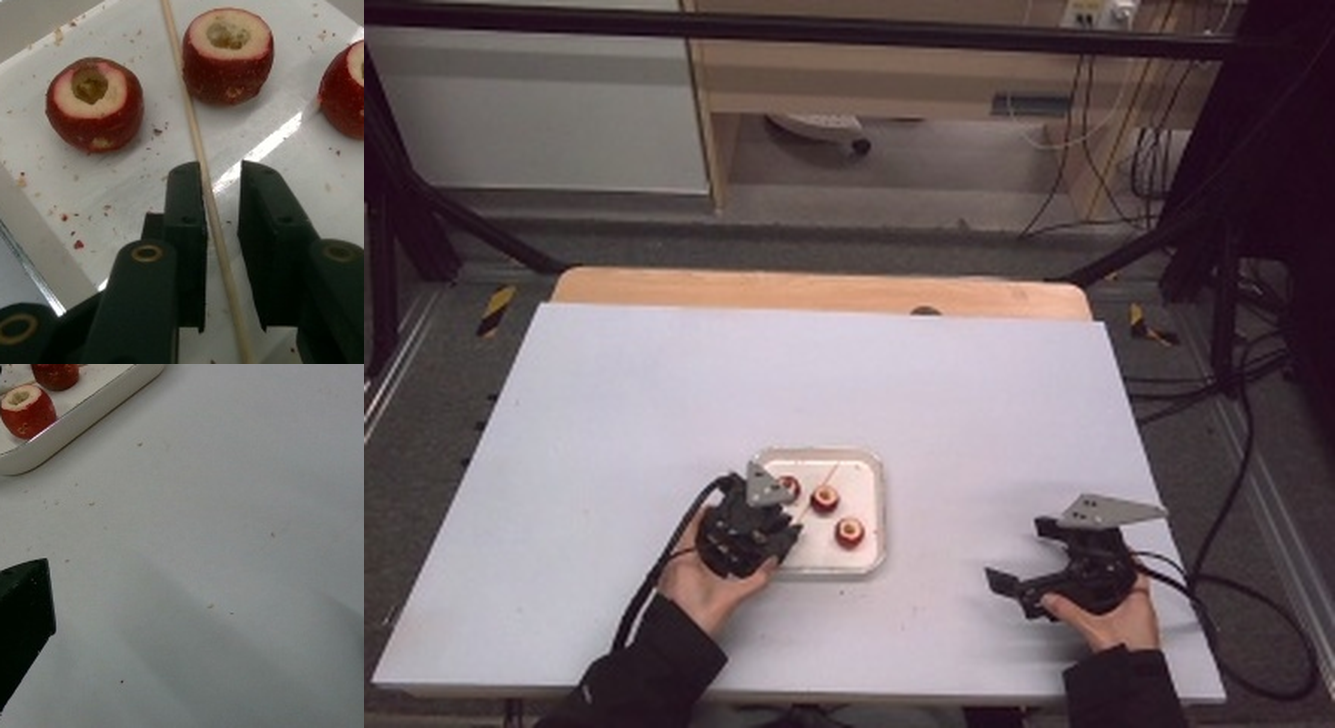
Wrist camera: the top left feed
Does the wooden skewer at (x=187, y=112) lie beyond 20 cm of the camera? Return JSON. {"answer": false}
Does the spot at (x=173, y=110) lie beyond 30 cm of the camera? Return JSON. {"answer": false}
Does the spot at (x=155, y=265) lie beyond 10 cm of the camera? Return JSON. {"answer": false}
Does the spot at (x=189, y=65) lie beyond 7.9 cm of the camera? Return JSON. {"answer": true}
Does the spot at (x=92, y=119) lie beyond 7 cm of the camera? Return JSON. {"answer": true}
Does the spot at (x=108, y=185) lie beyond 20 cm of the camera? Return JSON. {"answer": false}
